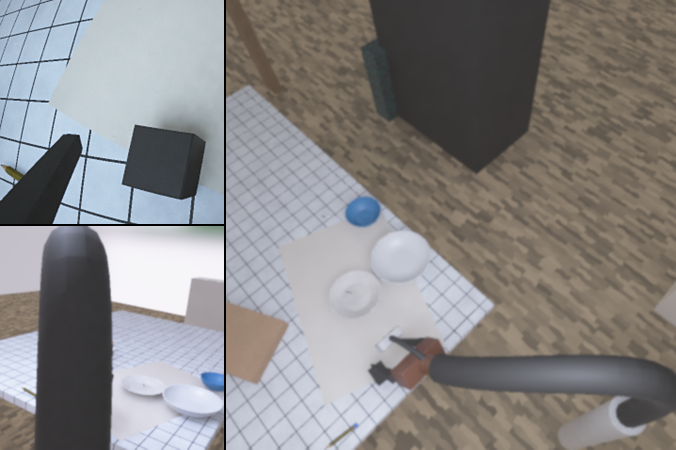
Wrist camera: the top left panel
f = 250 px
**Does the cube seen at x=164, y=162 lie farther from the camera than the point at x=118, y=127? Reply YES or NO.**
NO

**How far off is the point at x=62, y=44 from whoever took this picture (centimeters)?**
~29.4 cm

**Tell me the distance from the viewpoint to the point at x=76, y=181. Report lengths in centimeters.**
~23.2 cm

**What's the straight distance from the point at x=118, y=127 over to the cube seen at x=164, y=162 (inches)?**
~3.1 in

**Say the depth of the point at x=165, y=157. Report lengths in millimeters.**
~151 mm

